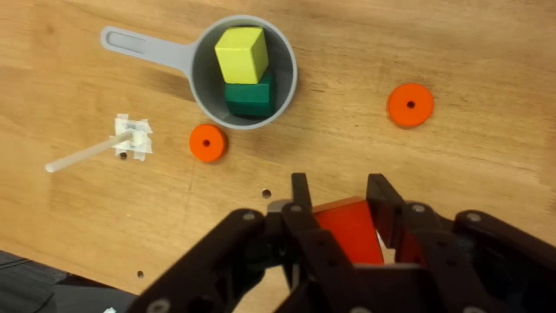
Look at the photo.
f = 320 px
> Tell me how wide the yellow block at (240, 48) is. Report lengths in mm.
41 mm wide.
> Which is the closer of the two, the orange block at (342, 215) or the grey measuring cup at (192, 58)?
The closer one is the orange block.
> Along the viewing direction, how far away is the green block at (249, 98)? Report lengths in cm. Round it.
Depth: 27 cm.
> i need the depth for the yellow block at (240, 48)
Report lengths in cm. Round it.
24 cm, roughly.
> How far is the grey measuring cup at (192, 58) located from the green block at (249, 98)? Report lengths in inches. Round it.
Best guess: 2 in.
